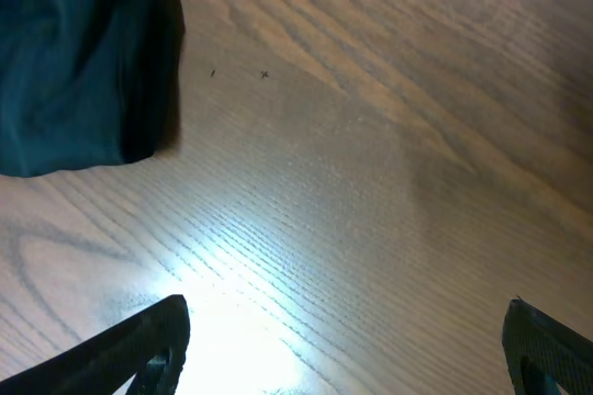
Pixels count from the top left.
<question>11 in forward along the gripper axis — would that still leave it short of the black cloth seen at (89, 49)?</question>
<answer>no</answer>
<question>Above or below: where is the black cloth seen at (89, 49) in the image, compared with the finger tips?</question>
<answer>above</answer>
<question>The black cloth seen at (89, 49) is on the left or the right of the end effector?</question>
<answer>left</answer>
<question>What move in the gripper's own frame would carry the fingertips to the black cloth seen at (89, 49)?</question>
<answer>left: 7.2 in, up: 2.4 in and forward: 7.7 in</answer>
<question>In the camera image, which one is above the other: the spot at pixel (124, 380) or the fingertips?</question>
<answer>the fingertips</answer>
